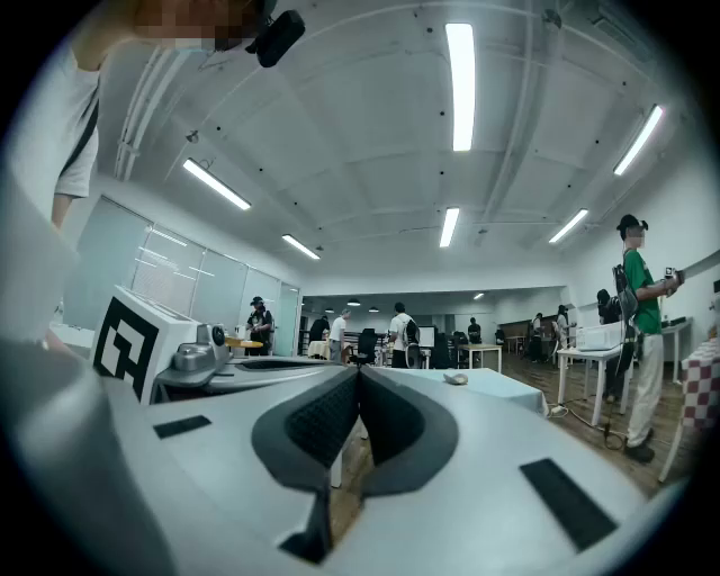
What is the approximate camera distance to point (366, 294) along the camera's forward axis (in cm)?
466.3

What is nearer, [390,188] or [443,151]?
[443,151]

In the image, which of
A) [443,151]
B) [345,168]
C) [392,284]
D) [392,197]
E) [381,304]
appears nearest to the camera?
[443,151]

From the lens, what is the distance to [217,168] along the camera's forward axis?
2.140 metres

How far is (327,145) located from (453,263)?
3843 millimetres

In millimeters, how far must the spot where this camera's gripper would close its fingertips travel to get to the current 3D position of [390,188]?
3410

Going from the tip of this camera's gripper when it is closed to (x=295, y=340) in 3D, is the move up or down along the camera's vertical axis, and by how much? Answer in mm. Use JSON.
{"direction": "down", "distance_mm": 1599}

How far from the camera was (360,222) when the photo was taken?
3.975 m

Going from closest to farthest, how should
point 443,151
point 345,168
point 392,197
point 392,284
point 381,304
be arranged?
point 443,151 → point 345,168 → point 392,197 → point 392,284 → point 381,304

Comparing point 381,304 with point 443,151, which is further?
point 381,304

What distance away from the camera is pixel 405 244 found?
15.060ft

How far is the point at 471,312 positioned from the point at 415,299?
2.173 meters

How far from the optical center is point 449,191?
2734 mm

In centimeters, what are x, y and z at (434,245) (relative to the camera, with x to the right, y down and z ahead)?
(203.5, -108.0, 432.0)

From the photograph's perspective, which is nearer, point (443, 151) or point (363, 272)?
point (443, 151)

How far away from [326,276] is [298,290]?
1.007 m

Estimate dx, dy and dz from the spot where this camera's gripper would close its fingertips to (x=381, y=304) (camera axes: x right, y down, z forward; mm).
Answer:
(759, 576, 5559)

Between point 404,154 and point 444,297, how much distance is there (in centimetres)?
523.5

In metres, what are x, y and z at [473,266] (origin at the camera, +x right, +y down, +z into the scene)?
(2.921, -0.506, 3.895)

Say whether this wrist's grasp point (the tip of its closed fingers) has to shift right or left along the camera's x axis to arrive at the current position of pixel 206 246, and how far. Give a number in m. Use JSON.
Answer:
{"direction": "left", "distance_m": 2.955}

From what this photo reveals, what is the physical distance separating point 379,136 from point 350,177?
91.6 cm

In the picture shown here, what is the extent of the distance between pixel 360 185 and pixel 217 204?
306.4 centimetres

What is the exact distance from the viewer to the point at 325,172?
2.605 metres

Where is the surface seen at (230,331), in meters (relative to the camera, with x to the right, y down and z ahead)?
(-2.661, 0.939, 2.942)

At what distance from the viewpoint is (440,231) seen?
391.2 cm

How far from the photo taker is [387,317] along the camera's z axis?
5.495 m

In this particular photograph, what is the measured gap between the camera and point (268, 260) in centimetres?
411.7
